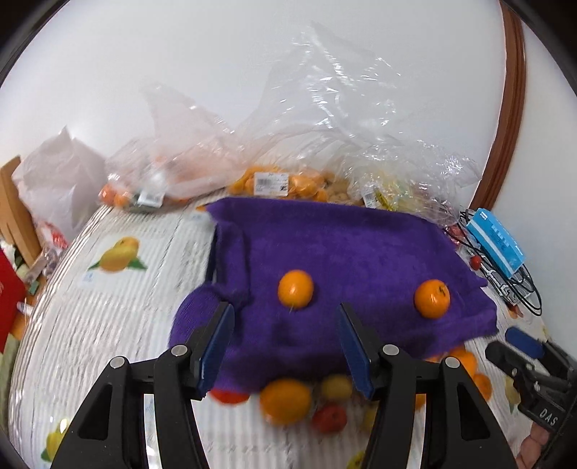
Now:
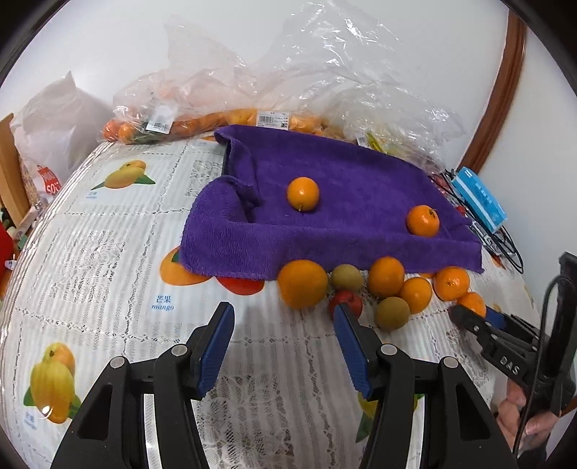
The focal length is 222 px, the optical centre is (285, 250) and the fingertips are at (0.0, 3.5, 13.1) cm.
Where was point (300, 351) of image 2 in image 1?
[282, 458]
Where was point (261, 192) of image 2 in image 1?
[252, 286]
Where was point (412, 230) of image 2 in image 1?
[420, 310]
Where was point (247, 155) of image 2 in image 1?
[238, 239]
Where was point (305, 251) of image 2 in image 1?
[293, 363]
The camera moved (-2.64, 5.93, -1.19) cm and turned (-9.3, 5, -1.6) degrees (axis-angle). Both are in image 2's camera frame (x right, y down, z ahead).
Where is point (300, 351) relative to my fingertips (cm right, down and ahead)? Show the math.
Same point in image 1: (282, 458)
Lens distortion: too large to triangulate
Depth ≈ 13.6 cm
Right of the camera ≈ 1.0 cm
Down from the camera ≈ 6.7 cm
Offset = (right, down, depth) − fingertips = (1.0, 6.7, 13.6) − (0.0, 3.5, 13.1) = (1.0, 3.2, 0.5) cm
Between the fingers? no
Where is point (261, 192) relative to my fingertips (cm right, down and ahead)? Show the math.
Same point in image 1: (252, 286)
Lens distortion: small
Without the rotation = (252, 286) rotated by (9.3, -5, 1.6) degrees = (232, 249)
Parallax in y = 249 − 192 = 57 px
Pixels from centre = 249 − 250 = -1 px
Depth = (focal length × move down − pixels from centre × move ahead) ÷ parallax = (222 × 5.93 − (-1) × (-1.19)) ÷ 57 = (1316.46 − 1.19) ÷ 57 = 1315.27 ÷ 57 = 23.1 cm
Right of the camera = (x − centre x) × depth ÷ focal length = (261 − 285) × 23.1 ÷ 222 = -2.5 cm
Down from the camera = (y − centre y) × depth ÷ focal length = (192 − 250) × 23.1 ÷ 222 = -6.0 cm
Offset = (right, down, depth) − fingertips = (-2.5, -6.0, 23.1) − (0.0, 3.5, 13.1) = (-2.5, -9.5, 10.0) cm
Between the fingers? no
